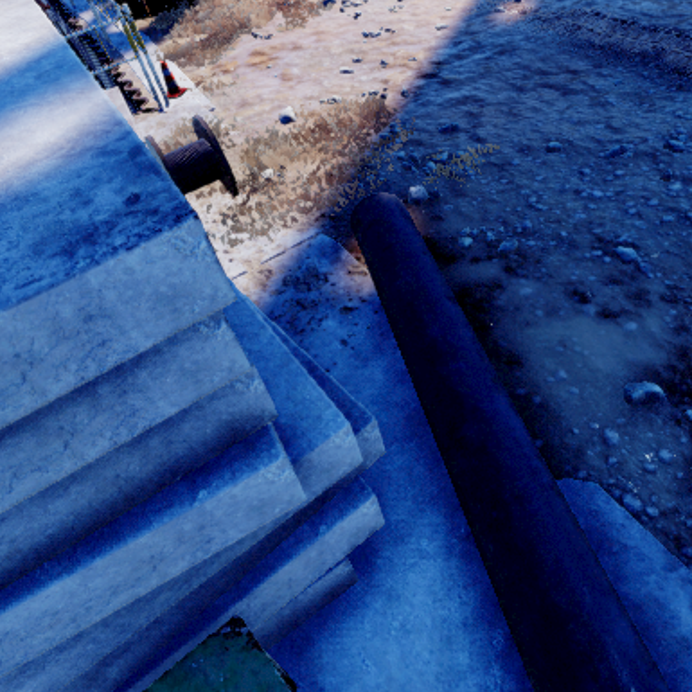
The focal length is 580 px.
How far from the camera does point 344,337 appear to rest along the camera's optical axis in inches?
169

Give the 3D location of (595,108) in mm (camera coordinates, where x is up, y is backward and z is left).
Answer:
(2499, -5643, -2631)

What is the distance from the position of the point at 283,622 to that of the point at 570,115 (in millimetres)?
5254

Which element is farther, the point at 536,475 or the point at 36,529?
the point at 536,475

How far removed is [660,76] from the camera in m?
5.83

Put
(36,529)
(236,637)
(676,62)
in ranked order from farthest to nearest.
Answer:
(676,62) → (236,637) → (36,529)

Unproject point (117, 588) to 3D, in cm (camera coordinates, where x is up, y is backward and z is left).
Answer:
(-76, -203, 73)

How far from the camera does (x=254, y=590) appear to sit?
8.77 feet

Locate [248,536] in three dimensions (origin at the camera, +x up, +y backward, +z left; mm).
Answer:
(-722, -2418, 375)

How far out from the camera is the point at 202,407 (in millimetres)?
1860

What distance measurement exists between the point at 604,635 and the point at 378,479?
1438mm

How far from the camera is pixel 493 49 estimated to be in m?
6.95

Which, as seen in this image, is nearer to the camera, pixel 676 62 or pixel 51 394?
pixel 51 394

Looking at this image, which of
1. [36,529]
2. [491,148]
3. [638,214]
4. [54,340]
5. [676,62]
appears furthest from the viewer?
[676,62]

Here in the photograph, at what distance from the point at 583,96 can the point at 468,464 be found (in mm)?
4817

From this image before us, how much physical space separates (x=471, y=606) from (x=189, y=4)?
11.9 metres

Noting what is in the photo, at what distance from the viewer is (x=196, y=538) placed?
80.5 inches

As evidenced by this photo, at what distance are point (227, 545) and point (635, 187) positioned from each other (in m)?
4.26

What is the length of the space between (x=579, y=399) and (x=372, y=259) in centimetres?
169

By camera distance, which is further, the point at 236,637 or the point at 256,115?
the point at 256,115

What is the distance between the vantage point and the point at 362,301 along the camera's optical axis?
14.7 feet

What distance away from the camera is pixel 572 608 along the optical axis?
246 cm

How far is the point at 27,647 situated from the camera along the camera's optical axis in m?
2.01
